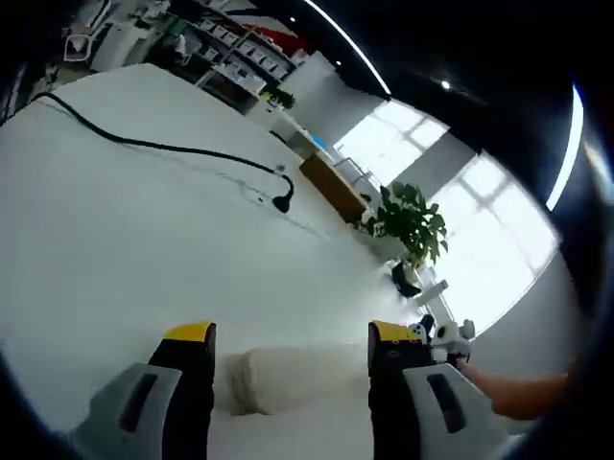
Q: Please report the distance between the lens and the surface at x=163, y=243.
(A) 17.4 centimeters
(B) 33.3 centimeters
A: A
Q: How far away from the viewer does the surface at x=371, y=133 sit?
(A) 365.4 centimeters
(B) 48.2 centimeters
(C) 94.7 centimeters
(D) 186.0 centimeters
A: A
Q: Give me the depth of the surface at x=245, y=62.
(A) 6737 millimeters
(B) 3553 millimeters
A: B
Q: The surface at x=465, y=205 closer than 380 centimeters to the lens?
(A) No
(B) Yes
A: B
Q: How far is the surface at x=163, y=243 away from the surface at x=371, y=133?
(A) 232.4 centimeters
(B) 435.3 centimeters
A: B
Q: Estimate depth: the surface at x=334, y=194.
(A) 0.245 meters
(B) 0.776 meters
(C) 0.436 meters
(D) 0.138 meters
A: B
